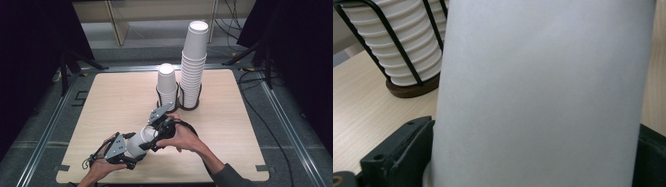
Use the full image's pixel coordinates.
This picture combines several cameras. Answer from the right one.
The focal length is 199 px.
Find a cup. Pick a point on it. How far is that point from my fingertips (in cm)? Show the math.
Where the fingertips would meet: pixel (519, 123), depth: about 11.4 cm
Cup: pixel (537, 106), depth: about 5.0 cm
Ahead = object depth - fingertip depth = 5.0 - 11.4 = -6.4 cm
Right of the fingertips: about -0.1 cm
Down from the fingertips: about -0.8 cm
Straight-line distance = sqrt(ahead^2 + right^2 + down^2) = sqrt((-6.4)^2 + (-0.1)^2 + (-0.8)^2) = 6.5 cm
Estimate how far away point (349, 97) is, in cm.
29.1
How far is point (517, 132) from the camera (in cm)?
5.2
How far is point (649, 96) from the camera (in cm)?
19.9
